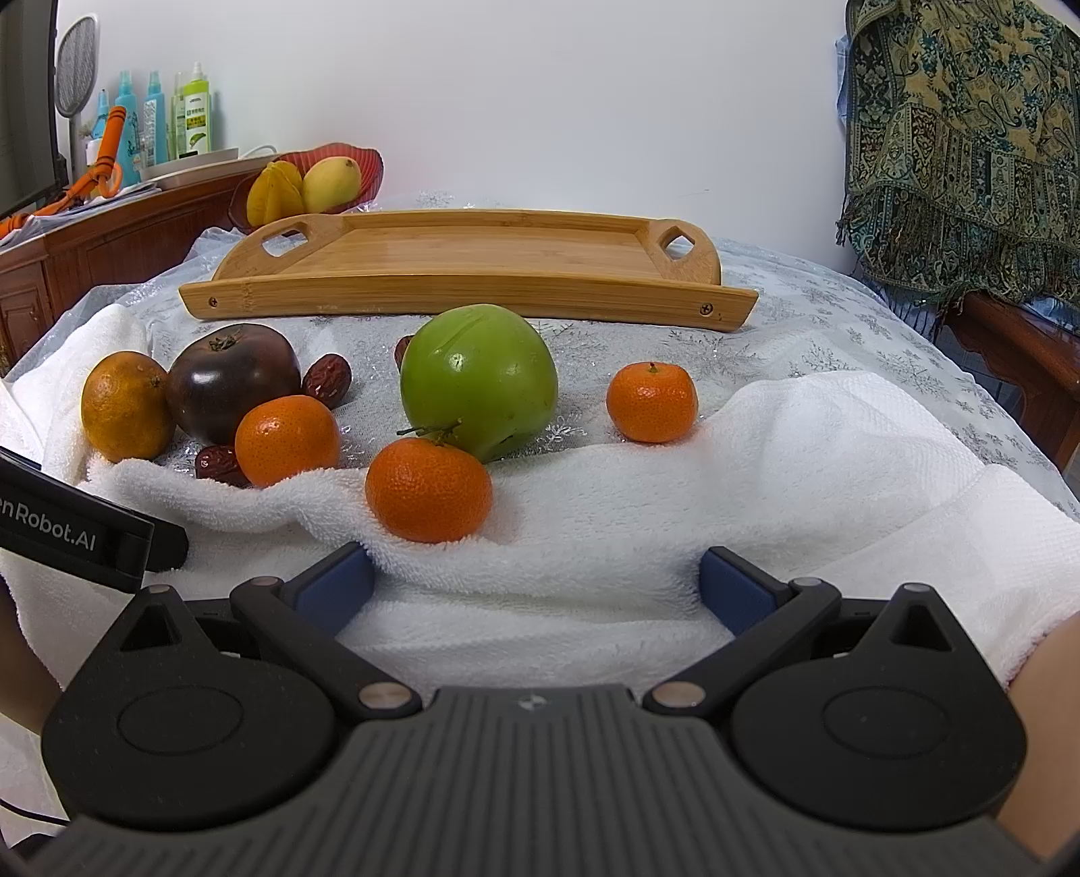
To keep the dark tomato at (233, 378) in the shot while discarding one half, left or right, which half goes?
right

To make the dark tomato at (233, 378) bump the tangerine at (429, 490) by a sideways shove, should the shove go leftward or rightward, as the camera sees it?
rightward

